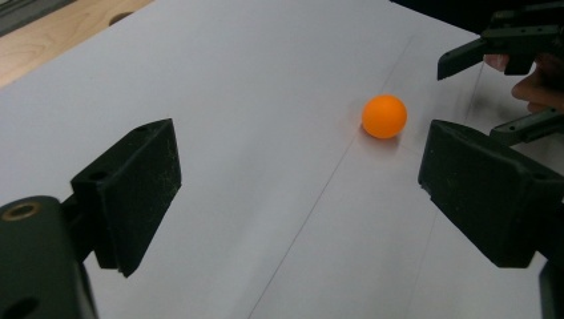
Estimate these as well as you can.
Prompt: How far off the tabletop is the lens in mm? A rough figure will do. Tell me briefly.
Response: The camera is at 215 mm.

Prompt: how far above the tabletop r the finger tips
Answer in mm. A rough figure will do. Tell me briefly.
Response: The drop is 127 mm.

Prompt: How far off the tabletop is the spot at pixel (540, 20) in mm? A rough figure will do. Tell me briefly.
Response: Its height is 102 mm.

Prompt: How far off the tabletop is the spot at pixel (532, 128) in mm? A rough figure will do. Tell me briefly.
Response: Its height is 76 mm.

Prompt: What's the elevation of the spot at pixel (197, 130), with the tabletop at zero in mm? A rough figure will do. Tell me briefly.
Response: It's 0 mm up.

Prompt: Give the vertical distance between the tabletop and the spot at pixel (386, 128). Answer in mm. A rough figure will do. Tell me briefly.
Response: Its height is 25 mm.

